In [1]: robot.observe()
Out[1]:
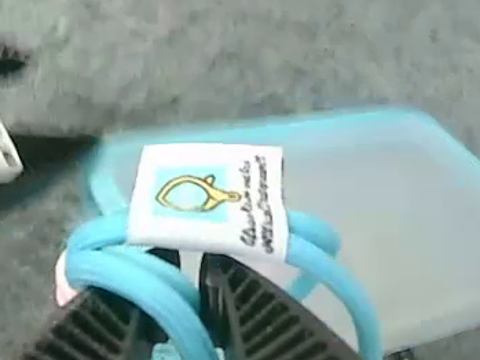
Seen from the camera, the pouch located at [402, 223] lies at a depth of 0.328 m.
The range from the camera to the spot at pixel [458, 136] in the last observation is 0.364 m.
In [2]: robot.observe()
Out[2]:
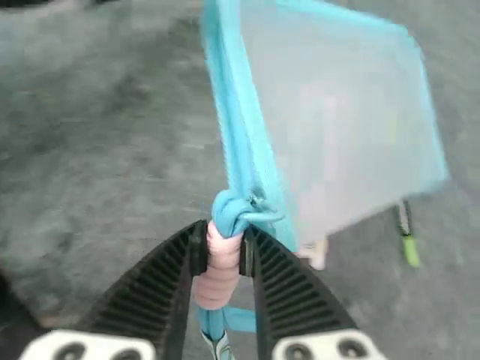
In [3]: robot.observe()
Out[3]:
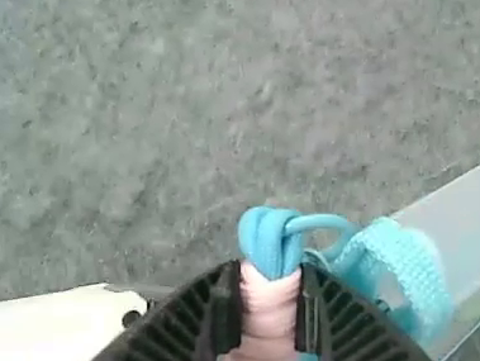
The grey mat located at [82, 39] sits 0.313 m from the camera.
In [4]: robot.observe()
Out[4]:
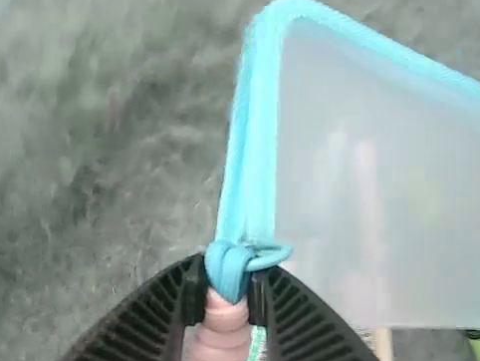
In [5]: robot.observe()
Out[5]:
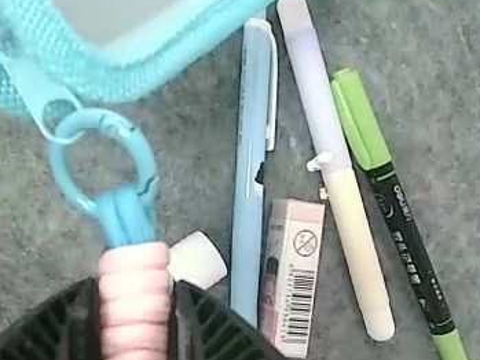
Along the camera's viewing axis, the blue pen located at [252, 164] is 0.234 m out.
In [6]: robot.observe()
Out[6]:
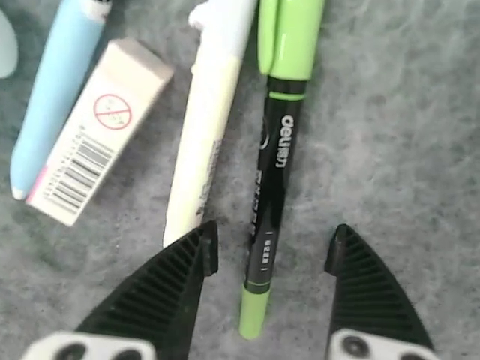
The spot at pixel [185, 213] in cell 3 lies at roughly 0.305 m from the camera.
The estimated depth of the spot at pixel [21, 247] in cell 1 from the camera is 0.298 m.
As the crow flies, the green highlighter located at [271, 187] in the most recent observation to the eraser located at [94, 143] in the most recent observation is 0.054 m.
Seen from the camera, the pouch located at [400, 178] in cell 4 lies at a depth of 0.214 m.
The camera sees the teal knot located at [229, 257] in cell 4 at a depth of 0.118 m.
